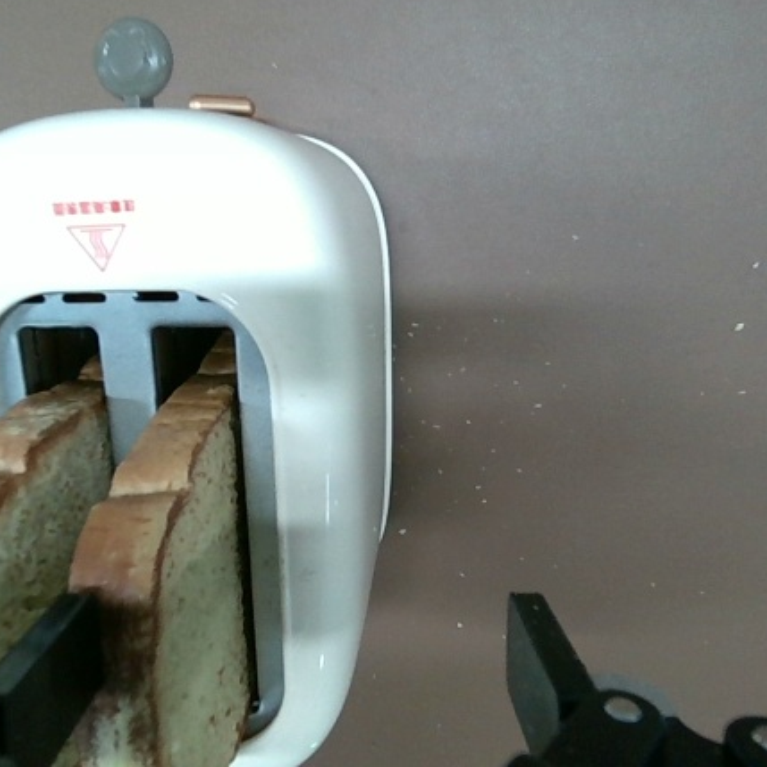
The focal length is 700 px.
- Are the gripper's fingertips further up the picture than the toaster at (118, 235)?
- No.
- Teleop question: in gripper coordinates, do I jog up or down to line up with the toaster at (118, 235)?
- You'd move up.
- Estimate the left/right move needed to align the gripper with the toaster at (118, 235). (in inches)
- Close to 2.1in left.
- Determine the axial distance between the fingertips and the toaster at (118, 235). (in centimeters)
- Something like 3.4cm.
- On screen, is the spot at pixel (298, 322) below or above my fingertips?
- The spot at pixel (298, 322) appears above the fingertips in the 2D image.
